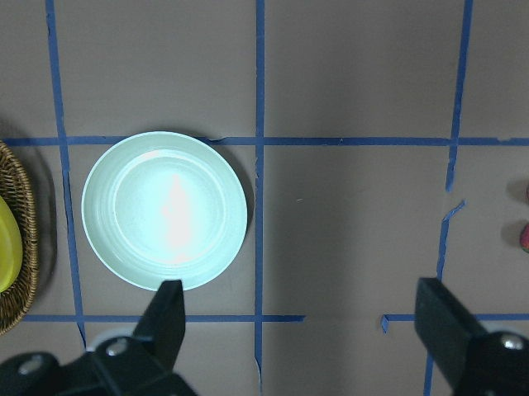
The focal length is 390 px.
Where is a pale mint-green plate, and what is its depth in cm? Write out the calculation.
Location: (164, 202)
Edges: (82, 210), (246, 210)
Span in pixels = 246 - 82 = 164 px
Physical span ≈ 19.4 cm
Depth = focal length * physical span / span in pixels = 390 * 19.4 / 164 = 46.1 cm
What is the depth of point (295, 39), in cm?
44.3
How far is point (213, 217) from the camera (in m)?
0.476
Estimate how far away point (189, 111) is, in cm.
45.7
